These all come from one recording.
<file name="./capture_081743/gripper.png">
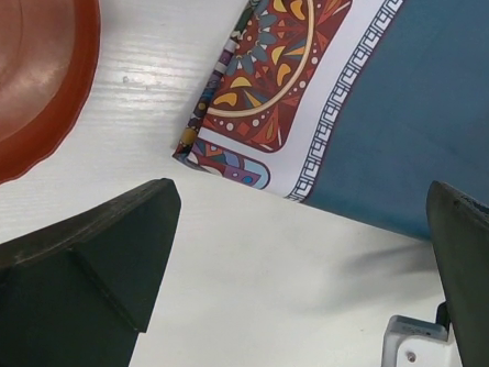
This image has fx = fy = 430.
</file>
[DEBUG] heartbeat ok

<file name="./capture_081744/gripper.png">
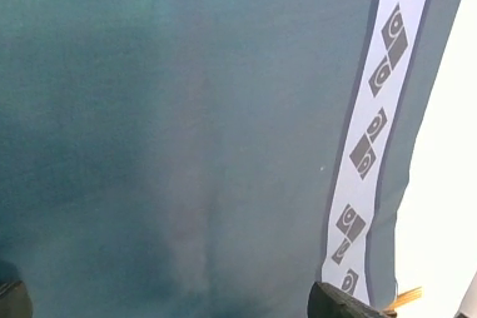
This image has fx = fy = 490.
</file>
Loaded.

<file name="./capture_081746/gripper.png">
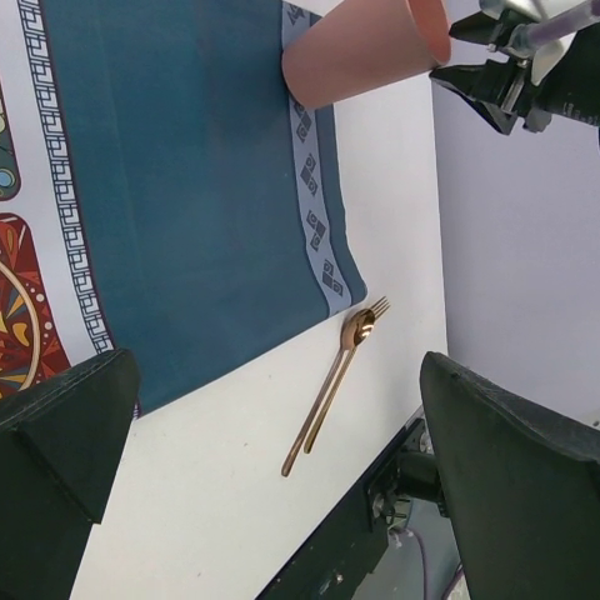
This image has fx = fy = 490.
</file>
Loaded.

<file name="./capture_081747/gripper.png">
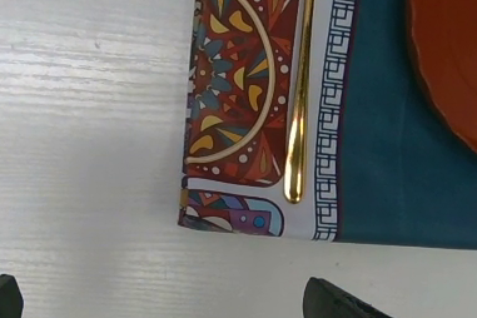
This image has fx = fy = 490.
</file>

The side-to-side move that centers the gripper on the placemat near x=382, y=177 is 11.7 cm to the right.
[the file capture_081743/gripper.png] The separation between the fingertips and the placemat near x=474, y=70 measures 21.3 cm.
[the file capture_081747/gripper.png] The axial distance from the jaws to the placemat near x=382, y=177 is 11.1 cm.
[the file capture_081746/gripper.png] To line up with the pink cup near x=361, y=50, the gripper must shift right.
